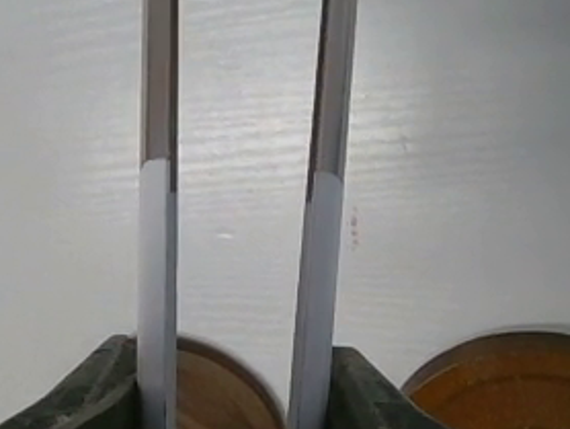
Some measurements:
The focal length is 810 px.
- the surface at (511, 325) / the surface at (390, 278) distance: 4.3 centimetres
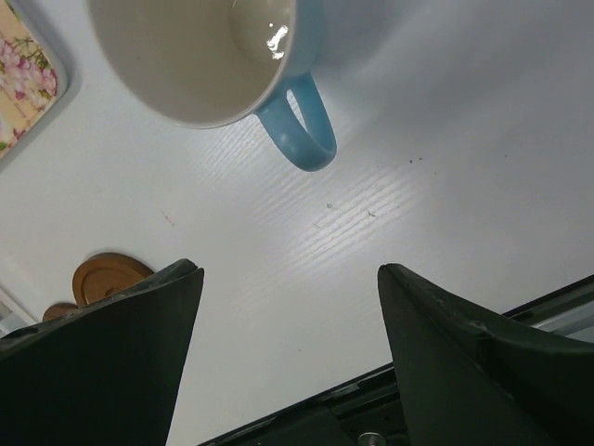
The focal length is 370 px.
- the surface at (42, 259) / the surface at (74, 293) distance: 4.9 centimetres
